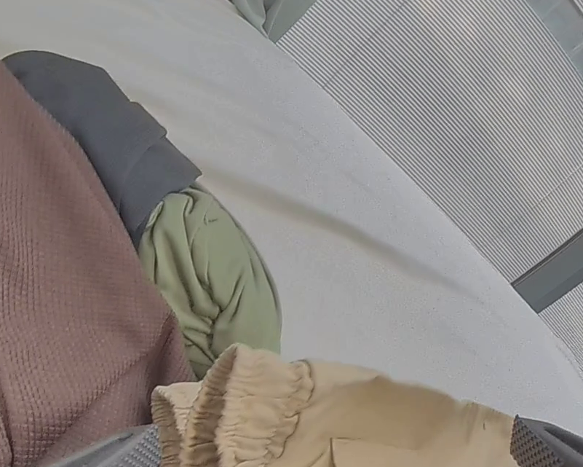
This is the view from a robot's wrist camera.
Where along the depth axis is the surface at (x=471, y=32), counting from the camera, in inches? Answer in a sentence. In this image, the depth of the surface at (x=471, y=32) is roughly 39.1 inches.
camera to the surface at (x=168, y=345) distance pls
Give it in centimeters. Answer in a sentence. The distance between the lens and the surface at (x=168, y=345) is 17.4 centimeters.
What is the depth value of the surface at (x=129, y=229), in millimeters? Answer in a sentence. Measured from the camera, the surface at (x=129, y=229) is 188 millimeters away.
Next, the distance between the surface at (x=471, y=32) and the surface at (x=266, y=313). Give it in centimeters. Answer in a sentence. Between the surface at (x=471, y=32) and the surface at (x=266, y=313), the distance is 116.1 centimeters.
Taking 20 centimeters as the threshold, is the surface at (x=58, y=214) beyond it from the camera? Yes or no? No.
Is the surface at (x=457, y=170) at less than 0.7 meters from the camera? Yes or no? No.
